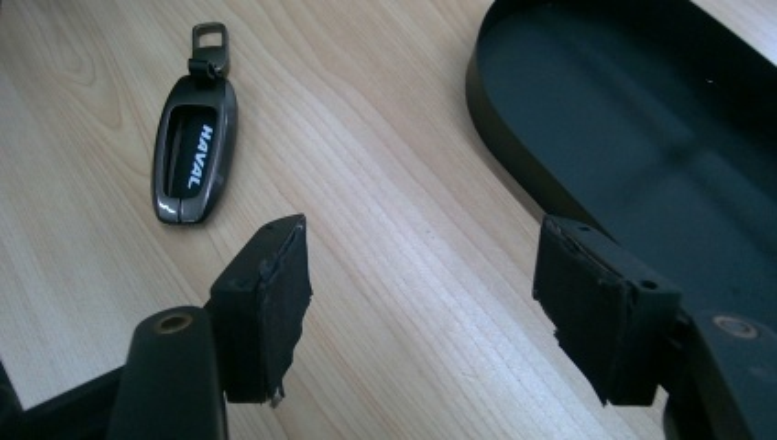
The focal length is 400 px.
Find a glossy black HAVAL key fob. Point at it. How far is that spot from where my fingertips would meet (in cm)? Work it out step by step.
Where the fingertips would meet: at (419, 242), depth ≈ 11.2 cm
Glossy black HAVAL key fob: at (198, 123), depth ≈ 21.6 cm
Ahead = object depth − fingertip depth = 21.6 − 11.2 = 10.4 cm
Right of the fingertips ≈ -11.2 cm
Down from the fingertips ≈ -5.9 cm
Straight-line distance = √(ahead² + right² + down²) = √(10.4² + (-11.2)² + (-5.9)²) = 16.4 cm
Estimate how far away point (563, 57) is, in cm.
26.1
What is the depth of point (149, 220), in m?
0.213
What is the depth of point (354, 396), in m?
0.191
